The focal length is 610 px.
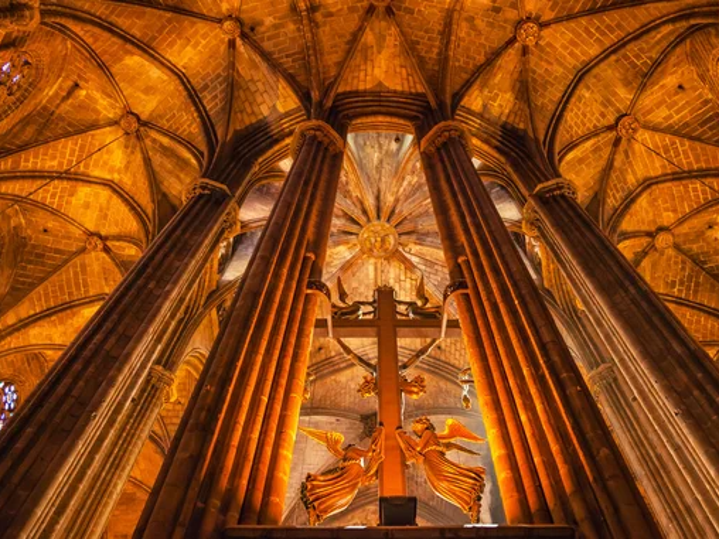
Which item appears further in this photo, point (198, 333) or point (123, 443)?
point (198, 333)

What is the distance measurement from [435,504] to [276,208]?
36.5 ft

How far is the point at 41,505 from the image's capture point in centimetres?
506

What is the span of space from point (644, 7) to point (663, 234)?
474 centimetres

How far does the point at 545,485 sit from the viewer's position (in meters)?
5.01

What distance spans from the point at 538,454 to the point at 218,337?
325 centimetres

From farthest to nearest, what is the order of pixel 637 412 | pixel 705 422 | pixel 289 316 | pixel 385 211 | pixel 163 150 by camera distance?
pixel 385 211
pixel 163 150
pixel 637 412
pixel 289 316
pixel 705 422

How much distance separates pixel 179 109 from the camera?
40.2 feet

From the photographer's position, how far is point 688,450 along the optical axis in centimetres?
603

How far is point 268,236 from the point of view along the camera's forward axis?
316 inches

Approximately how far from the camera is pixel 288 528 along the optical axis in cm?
429

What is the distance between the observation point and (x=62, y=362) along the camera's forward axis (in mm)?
6535

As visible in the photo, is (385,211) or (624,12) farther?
(385,211)

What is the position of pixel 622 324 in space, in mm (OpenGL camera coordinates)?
(3005, -632, -6929)

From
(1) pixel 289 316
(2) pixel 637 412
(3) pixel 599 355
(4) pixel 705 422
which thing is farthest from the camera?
(3) pixel 599 355

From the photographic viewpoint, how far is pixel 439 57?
12.1 metres

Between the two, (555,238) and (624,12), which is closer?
(555,238)

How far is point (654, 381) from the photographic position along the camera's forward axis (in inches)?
244

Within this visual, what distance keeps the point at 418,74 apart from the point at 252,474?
363 inches

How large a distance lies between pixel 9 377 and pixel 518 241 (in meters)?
11.8

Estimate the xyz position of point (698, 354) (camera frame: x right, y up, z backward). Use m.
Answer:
(3.48, -0.87, -6.19)

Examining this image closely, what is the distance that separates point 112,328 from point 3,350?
7.19 metres

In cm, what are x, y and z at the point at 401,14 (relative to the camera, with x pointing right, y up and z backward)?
(82, 499, -1198)
